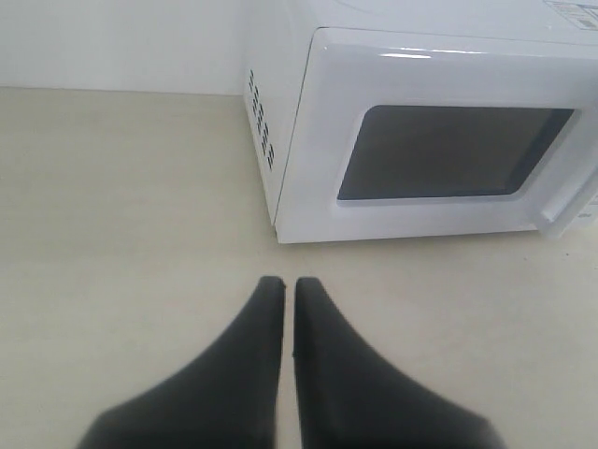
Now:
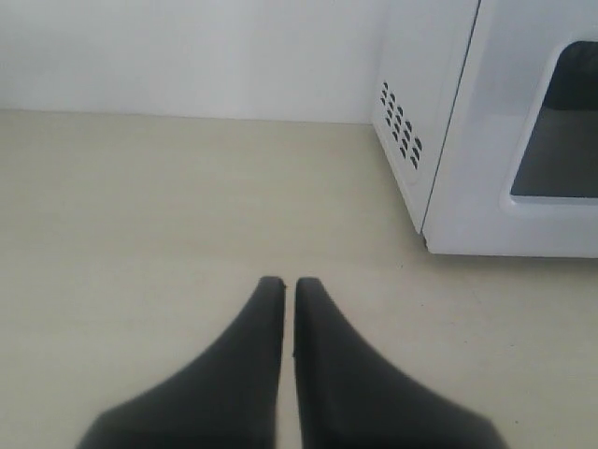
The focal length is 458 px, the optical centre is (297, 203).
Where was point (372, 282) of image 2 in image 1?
[233, 270]
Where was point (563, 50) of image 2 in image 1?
[368, 110]
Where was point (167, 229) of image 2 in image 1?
[46, 230]
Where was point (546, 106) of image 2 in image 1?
[359, 140]
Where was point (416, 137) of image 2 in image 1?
[270, 144]
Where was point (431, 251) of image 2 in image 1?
[280, 241]
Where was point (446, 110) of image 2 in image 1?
[288, 137]
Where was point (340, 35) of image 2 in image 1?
[207, 18]
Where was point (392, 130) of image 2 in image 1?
[257, 121]
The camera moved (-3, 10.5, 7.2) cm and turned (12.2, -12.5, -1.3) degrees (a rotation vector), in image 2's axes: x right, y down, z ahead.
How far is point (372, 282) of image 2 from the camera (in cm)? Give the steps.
Match in image 1: (233, 270)
Lens distortion: small
Corrected for the turn = (233, 270) rotated by (-12.2, 12.5, 1.3) degrees = (330, 374)
Parallax in y = 374 - 282 = 92 px
Pixels from centre = 374 - 203 = 171 px
Depth = (focal length * move down - pixels from centre * move ahead) / parallax = (458 * 10.5 - 171 * 7.2) / 92 = (4809 - 1231.2) / 92 = 3577.8 / 92 = 38.9 cm
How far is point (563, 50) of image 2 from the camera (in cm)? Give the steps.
Match in image 1: (368, 110)
Lens distortion: small
Corrected for the turn = (368, 110) rotated by (-12.2, 12.5, 1.3) degrees = (474, 209)
Parallax in y = 209 - 50 = 159 px
Pixels from centre = 209 - 203 = 6 px
Depth = (focal length * move down - pixels from centre * move ahead) / parallax = (458 * 10.5 - 6 * 7.2) / 159 = (4809 - 43.2) / 159 = 4765.8 / 159 = 30.0 cm
